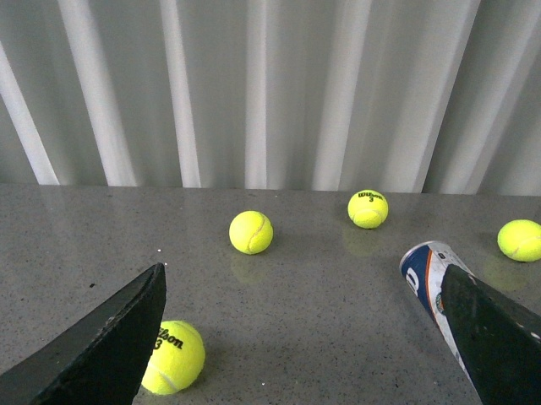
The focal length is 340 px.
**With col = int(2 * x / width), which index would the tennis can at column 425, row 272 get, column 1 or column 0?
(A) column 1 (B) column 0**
A

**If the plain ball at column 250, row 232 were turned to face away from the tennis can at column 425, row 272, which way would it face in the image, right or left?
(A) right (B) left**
B

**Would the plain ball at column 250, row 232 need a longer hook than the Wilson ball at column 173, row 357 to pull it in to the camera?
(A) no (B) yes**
B

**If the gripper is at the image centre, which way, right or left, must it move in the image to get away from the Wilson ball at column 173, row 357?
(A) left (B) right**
B

